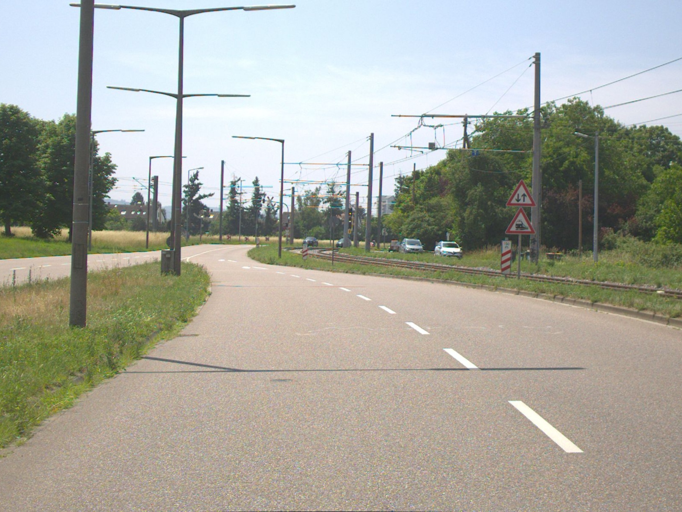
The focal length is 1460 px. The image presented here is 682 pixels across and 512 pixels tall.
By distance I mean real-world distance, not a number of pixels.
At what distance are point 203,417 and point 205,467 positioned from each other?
96.4 inches

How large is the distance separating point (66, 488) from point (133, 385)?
579cm

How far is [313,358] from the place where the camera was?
1736 cm

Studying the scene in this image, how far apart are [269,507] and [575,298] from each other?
2442 centimetres

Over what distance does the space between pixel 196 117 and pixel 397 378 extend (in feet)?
111

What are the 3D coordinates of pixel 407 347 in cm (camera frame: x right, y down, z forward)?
(86, 117, 1884)

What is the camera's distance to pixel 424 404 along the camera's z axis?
41.3 ft

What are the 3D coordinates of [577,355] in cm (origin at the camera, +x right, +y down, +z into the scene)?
(283, 118, 1752)

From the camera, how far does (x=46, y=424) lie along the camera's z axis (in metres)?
11.4

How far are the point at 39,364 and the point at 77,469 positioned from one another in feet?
16.2

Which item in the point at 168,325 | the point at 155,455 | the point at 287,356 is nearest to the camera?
the point at 155,455

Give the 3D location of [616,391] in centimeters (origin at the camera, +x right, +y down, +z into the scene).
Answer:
(257, 125, 1365)

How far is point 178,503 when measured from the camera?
26.6 feet

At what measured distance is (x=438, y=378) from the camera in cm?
1482

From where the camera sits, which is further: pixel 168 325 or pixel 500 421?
pixel 168 325

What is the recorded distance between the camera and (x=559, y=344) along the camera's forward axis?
19177 mm

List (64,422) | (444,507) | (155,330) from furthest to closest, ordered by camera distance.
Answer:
(155,330) → (64,422) → (444,507)

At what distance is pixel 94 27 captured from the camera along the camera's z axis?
19378 millimetres

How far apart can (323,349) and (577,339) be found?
366 cm

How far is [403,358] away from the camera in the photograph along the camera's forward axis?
17.2m

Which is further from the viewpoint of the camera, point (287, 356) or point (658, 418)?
point (287, 356)

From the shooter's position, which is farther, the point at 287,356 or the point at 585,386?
the point at 287,356

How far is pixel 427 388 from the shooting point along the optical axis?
13991 mm
